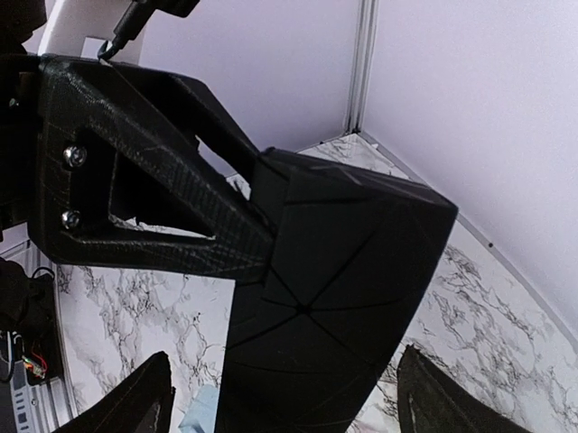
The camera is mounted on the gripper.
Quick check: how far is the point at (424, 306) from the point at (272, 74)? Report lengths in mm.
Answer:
497 mm.
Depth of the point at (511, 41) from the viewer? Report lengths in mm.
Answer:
335 mm.
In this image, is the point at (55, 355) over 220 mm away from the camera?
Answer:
Yes.
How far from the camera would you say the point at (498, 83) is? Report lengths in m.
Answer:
0.390 m.
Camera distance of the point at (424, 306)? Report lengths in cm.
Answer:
41.9 cm.
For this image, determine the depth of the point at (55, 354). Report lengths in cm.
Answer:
34.9 cm.
